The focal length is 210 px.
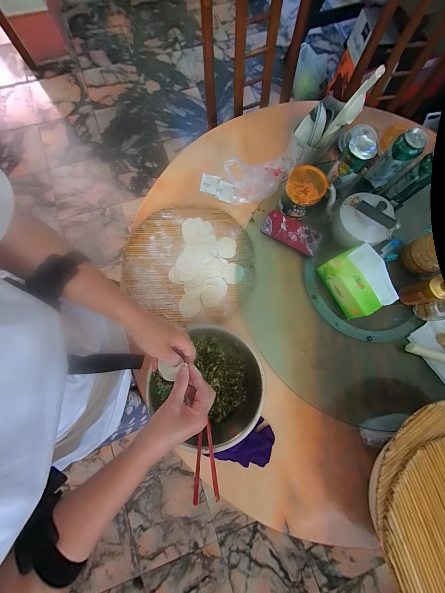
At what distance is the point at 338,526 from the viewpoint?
1.597ft

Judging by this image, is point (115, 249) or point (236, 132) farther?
point (115, 249)

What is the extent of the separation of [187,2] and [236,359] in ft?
9.137

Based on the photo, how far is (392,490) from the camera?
0.375m

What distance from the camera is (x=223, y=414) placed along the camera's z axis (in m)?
0.489

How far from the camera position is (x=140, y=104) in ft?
5.160

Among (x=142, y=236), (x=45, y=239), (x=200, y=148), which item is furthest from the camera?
(x=200, y=148)

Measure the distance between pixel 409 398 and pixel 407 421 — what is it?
0.194m

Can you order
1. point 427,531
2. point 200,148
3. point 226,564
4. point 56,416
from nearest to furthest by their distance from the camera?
point 56,416, point 427,531, point 200,148, point 226,564

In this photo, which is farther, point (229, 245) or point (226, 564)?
point (226, 564)

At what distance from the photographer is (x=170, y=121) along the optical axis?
1554 mm

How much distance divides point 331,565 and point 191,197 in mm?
1852

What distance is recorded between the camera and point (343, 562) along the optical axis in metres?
1.074

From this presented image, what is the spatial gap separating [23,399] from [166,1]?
9.497 feet

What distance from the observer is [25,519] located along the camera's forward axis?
195 millimetres

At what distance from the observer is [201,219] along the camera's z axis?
2.014ft

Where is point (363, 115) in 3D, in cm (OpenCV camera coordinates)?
(49.4, -63.4, 73.7)

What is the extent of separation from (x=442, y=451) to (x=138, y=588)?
61.42 inches

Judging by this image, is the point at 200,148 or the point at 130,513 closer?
the point at 200,148

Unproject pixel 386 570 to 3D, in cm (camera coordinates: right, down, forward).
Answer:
(82.2, 136.8, 105.2)

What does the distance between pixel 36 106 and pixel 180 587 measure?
10.521ft

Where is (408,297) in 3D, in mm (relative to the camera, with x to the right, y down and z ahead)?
(486, 4, 550)

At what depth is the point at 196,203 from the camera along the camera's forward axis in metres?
0.634
